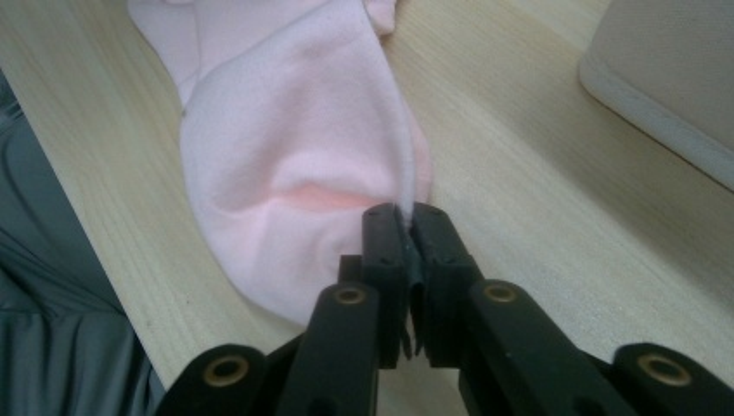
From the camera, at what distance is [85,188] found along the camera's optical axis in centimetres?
15.7

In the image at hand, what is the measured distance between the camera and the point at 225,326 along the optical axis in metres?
0.13

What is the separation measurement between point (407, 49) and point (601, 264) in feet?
0.34

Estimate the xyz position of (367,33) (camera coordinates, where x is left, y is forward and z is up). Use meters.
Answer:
(0.000, 0.112, 0.052)

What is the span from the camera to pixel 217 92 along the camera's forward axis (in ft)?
0.41

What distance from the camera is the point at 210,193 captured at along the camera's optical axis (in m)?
0.12

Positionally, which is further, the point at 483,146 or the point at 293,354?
the point at 483,146

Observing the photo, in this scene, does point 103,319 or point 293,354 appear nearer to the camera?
point 293,354

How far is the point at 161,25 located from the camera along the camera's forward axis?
0.593 ft

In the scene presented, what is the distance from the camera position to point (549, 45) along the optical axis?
141mm

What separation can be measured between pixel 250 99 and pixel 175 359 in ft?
0.29

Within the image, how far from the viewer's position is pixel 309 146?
0.12 metres

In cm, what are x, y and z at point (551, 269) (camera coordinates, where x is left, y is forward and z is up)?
(-5.7, 11.5, -1.9)

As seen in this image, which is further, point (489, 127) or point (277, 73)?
point (489, 127)

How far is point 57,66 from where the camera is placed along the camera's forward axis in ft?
0.60

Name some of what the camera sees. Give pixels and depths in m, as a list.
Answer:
- sock [295, 148]: 0.121 m

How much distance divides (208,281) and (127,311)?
0.03m

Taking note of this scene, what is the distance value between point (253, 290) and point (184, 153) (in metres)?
0.05
